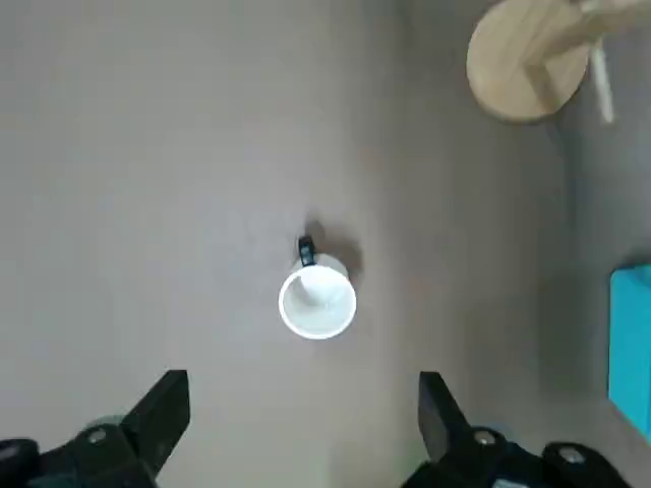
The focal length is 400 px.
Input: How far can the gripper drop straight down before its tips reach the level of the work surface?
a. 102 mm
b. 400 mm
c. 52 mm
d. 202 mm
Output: b
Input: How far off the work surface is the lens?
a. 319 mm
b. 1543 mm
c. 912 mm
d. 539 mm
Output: d
